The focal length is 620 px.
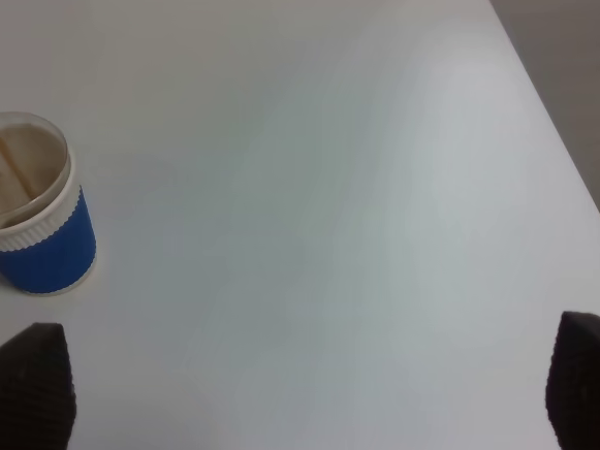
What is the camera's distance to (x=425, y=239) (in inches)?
16.94

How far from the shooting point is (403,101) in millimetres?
514

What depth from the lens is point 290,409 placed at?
0.356 m

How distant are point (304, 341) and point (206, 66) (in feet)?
0.892

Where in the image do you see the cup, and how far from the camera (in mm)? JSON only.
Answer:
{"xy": [28, 207], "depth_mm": 321}

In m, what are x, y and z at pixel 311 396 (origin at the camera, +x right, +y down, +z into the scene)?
(0.007, 0.099, 0.361)

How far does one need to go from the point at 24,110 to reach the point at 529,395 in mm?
423

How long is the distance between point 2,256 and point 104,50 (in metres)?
0.262

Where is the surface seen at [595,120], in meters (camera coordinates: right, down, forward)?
(0.439, -0.156, 0.939)

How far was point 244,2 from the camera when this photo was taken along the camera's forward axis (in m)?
0.594

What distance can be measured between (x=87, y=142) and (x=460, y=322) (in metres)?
0.304

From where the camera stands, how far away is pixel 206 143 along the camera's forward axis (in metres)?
0.482

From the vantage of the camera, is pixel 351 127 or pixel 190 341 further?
pixel 351 127

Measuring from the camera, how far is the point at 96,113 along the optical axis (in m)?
0.499

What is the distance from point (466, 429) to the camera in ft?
1.153

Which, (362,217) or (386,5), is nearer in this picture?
(362,217)

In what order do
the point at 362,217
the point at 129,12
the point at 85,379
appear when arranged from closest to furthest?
the point at 85,379, the point at 362,217, the point at 129,12

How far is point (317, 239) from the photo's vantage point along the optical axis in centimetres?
42.9
